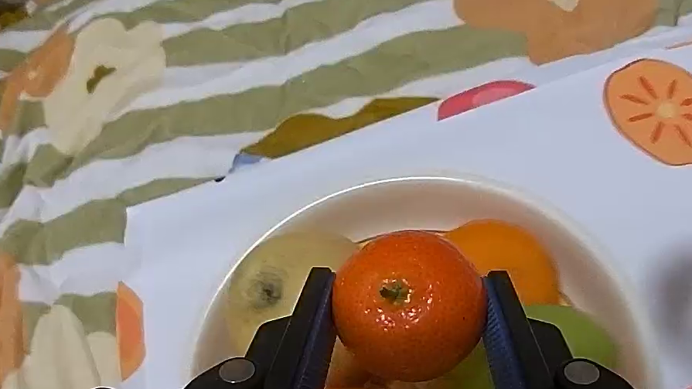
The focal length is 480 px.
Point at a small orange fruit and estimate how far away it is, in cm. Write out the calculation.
Pixel: (407, 296)
Edges: (332, 306), (485, 306)
Apparent span = 485 - 332 = 153 px
Actual span: about 3.4 cm
Distance = focal length * actual span / apparent span = 480 * 3.4 / 153 = 10.7 cm
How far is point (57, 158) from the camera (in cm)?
56.5
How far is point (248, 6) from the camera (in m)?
0.677
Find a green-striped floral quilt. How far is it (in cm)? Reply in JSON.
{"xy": [205, 45], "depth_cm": 62.0}
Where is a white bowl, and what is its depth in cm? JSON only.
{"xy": [411, 202], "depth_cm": 22.1}
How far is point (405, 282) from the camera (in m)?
0.099
